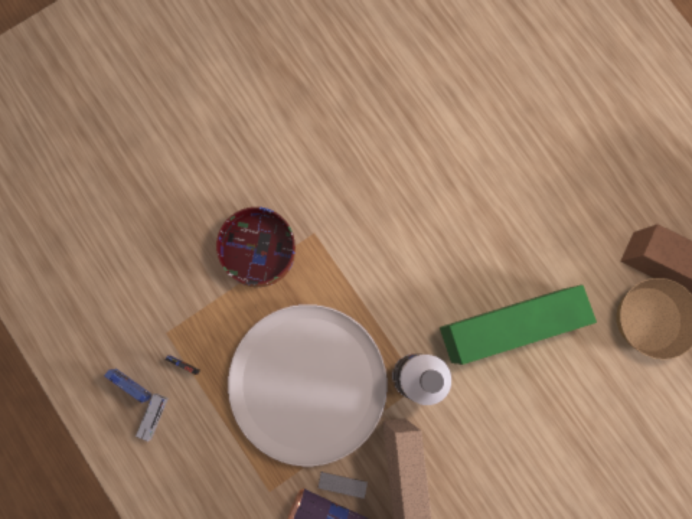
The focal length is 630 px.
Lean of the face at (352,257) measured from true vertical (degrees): 90
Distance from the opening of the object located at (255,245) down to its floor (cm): 5
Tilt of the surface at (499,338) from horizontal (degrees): 0
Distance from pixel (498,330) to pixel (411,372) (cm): 15
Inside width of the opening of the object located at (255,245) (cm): 11
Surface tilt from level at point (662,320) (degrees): 0
